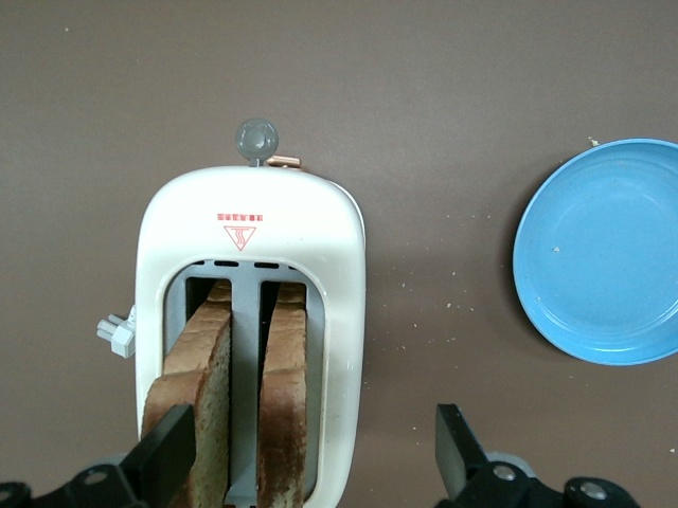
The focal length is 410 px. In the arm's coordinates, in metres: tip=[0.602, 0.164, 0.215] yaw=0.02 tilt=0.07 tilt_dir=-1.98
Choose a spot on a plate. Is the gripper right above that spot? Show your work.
Plate: pixel (596, 246)
Where the gripper would land: (327, 355)
Offset right in the picture ≈ 0.235 m
Offset up in the picture ≈ 0.035 m
Picture right, in the arm's axes = (cos(yaw), sin(yaw)) = (cos(0.02), sin(0.02)) = (1.000, 0.020)
Picture up, in the arm's axes = (-sin(yaw), cos(yaw)) = (-0.020, 1.000)
Move = offset right * picture right + offset up * picture up = 0.235 * (1.000, 0.020) + 0.035 * (-0.020, 1.000) = (0.234, 0.040) m
Goal = tip + move = (0.602, 0.164) + (0.234, 0.040) = (0.836, 0.204) m
Distance to move = sqrt(0.234^2 + 0.040^2) = 0.237 m
Lined up (within 0.02 m)? 0.237 >= 0.02, so no
